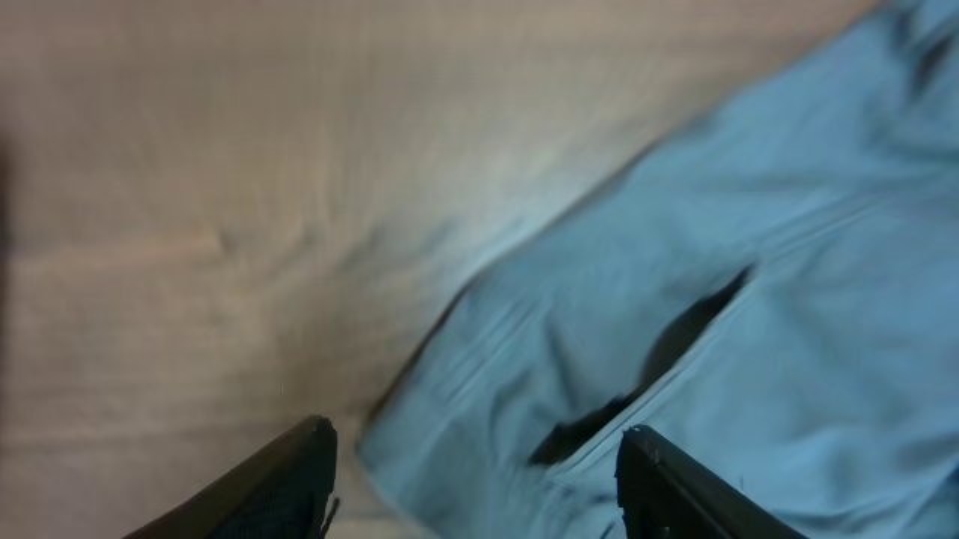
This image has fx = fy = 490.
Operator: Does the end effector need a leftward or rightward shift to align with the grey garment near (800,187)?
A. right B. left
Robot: A.
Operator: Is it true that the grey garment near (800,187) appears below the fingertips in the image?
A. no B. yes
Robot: A.
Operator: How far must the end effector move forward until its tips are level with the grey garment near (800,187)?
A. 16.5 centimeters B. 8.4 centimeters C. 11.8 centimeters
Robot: A.
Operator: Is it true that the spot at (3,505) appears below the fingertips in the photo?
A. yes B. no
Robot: A.
